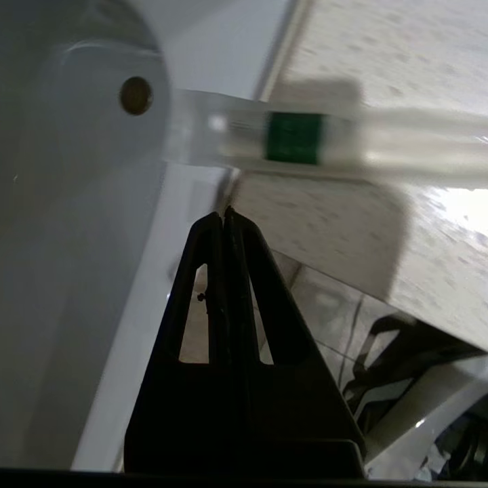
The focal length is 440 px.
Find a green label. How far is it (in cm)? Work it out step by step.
Pixel: (293, 139)
Opposite edges: (266, 134), (320, 140)
Span in the image = sqrt((320 - 266)**2 + (140 - 134)**2) = 54 px
Actual span ~ 2.7 cm
Distance from the camera = focal length * actual span / span in the image = 440 * 2.7 / 54 = 22.0 cm
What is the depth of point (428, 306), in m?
0.214
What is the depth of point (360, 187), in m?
0.219
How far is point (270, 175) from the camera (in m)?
0.236
